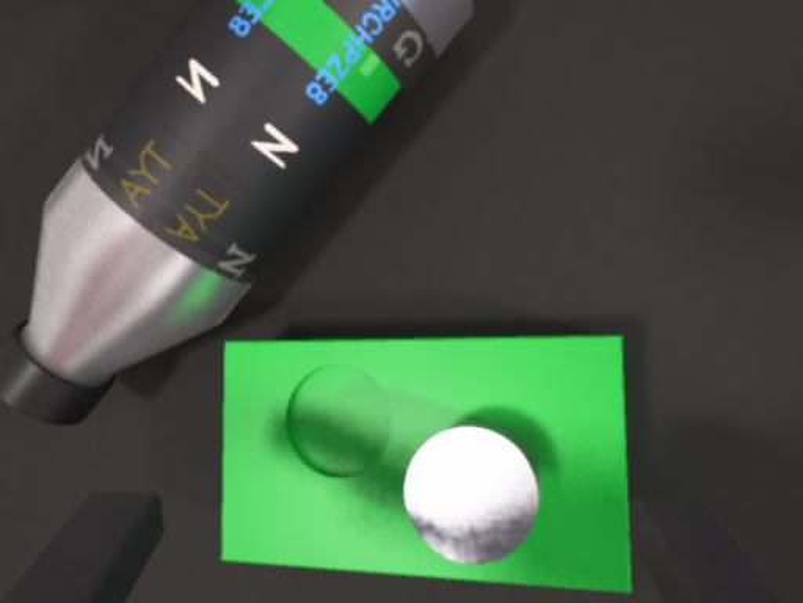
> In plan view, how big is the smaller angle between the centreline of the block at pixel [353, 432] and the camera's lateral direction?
0 degrees
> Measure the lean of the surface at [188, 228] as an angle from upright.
48 degrees
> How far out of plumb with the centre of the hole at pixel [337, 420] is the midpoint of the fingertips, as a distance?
2.8 cm
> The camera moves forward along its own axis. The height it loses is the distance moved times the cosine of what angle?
15 degrees
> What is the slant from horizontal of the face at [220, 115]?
21 degrees
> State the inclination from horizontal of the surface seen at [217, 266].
66 degrees
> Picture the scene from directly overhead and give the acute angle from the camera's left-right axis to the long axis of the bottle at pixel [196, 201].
48 degrees
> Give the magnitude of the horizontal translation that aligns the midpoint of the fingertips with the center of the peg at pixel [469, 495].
1.1 cm
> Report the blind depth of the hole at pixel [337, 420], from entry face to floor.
0.3 cm
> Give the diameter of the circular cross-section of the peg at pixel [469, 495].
2.8 cm
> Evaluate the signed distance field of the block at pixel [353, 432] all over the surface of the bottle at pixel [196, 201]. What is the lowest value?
0.7 cm
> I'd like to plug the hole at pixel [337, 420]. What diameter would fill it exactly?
2.8 cm
